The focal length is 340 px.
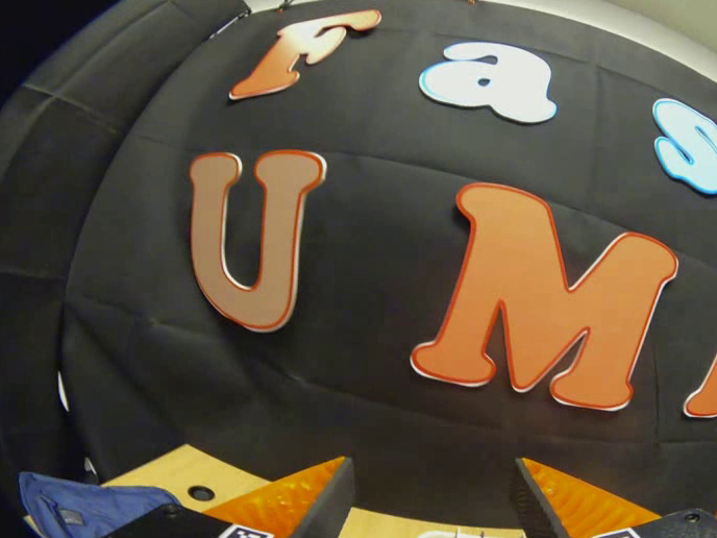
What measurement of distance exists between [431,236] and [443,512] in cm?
60.0

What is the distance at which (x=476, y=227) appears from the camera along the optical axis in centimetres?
43.2

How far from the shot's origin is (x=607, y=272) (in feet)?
1.243

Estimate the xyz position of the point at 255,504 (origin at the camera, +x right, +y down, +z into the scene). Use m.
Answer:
(-0.041, 0.086, 0.083)

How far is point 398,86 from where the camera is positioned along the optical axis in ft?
1.613

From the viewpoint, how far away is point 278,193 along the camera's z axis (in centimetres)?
50.5

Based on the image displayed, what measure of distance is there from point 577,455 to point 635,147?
2.010ft

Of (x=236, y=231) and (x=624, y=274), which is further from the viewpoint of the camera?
(x=236, y=231)

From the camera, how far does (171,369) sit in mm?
598

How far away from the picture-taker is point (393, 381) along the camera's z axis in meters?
0.475

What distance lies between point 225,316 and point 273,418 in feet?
0.743

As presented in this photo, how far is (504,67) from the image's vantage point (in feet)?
1.483

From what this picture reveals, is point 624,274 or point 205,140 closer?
point 624,274

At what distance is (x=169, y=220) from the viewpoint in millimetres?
587

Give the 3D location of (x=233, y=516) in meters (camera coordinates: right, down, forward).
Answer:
(-0.046, 0.083, 0.072)

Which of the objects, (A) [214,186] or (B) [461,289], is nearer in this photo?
(B) [461,289]

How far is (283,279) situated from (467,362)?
0.305 meters

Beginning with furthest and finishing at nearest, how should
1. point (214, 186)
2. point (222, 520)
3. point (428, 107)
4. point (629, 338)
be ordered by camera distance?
point (214, 186) > point (428, 107) > point (629, 338) > point (222, 520)

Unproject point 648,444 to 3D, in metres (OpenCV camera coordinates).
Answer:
(0.501, 0.349, 0.341)

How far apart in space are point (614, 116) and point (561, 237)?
0.294 m

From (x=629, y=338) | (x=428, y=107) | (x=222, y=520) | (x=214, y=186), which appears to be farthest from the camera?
(x=214, y=186)

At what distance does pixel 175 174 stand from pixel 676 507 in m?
1.390

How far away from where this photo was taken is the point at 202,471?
21.95 inches
